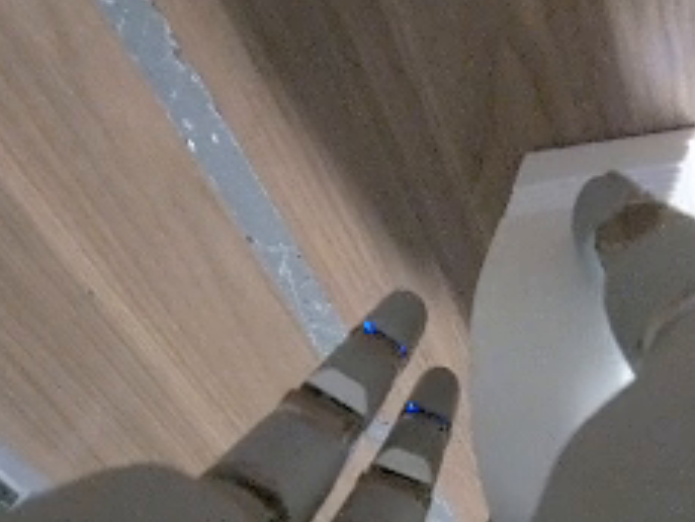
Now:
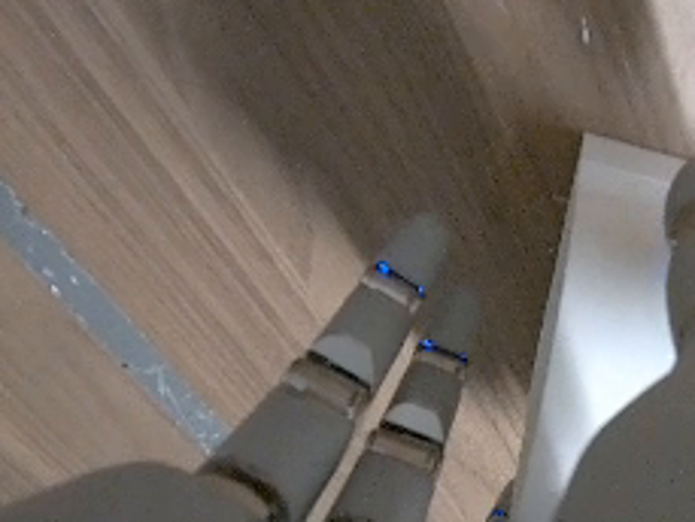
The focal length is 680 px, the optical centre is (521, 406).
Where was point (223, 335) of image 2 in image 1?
[363, 226]
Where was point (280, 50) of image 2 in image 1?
out of view
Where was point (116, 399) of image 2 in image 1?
[230, 271]
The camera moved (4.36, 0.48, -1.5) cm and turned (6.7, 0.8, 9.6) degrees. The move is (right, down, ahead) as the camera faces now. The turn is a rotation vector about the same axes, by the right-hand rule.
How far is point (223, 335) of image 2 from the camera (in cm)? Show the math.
Same point in image 1: (363, 226)
Lens distortion: small, but non-square pixels can throw off triangulation
Depth by eye ≈ 23.3 cm
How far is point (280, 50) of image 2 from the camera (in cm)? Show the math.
Same point in image 1: out of view, so can't triangulate
Depth by eye ≈ 16.9 cm
